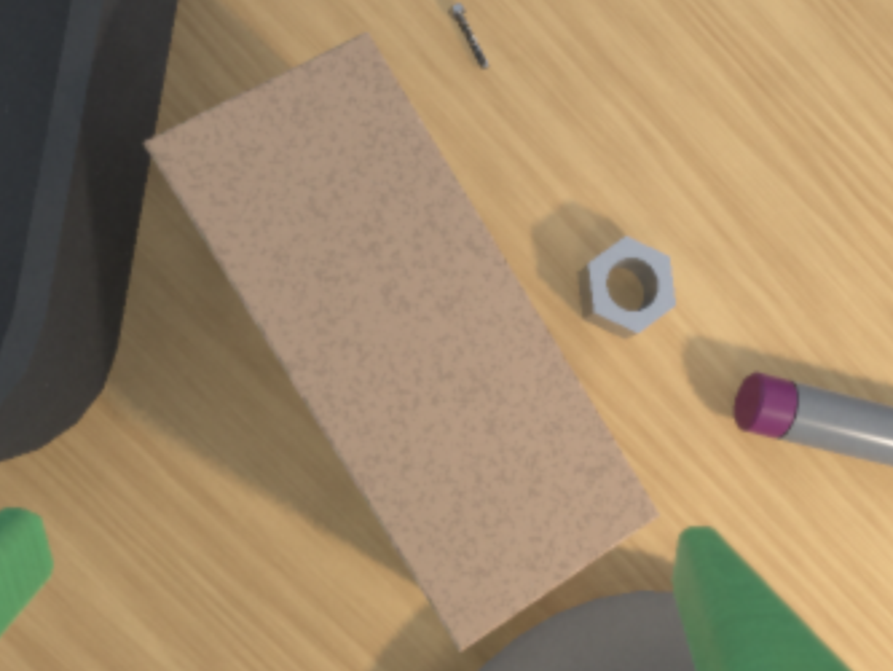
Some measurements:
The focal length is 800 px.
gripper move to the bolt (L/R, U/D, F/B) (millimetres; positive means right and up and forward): 5, 73, 172
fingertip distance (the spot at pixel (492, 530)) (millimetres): 56
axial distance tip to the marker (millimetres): 115
